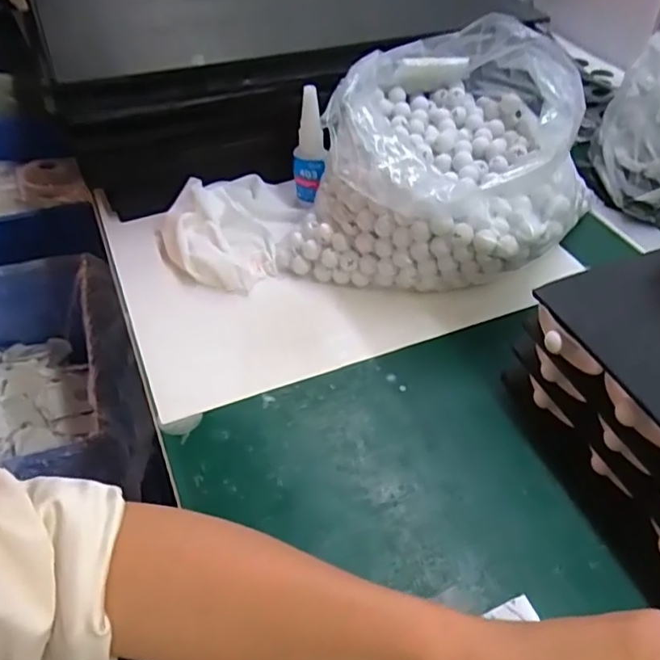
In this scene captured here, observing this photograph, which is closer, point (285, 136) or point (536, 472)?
point (536, 472)

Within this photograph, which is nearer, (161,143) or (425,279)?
(425,279)

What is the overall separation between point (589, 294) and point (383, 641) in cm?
24.3

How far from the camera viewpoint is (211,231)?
0.50 meters

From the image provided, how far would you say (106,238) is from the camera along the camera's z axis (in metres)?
0.53

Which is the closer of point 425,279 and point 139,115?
point 425,279

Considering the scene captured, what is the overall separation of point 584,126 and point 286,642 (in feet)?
2.15

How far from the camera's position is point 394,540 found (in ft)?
1.08

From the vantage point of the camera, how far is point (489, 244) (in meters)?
0.41

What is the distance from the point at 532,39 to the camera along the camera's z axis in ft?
1.61

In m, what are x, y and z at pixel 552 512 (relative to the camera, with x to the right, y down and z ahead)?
(0.140, 0.115, 0.344)

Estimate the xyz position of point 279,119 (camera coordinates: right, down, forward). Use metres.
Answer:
(-0.046, -0.196, 0.563)

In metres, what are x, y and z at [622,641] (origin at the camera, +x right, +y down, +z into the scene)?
(0.107, 0.114, 0.193)

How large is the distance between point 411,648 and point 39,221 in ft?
3.47

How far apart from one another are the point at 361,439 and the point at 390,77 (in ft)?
1.17

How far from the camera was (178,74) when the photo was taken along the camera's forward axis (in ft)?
1.70

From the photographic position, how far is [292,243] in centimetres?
50.4

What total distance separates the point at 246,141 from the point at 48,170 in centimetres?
90.9

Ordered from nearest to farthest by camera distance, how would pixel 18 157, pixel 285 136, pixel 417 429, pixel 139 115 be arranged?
pixel 417 429 < pixel 139 115 < pixel 285 136 < pixel 18 157

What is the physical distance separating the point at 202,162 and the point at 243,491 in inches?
13.20

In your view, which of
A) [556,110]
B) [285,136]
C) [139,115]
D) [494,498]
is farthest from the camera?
[285,136]

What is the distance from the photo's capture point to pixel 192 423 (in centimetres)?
39.1

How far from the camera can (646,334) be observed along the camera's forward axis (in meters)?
0.33
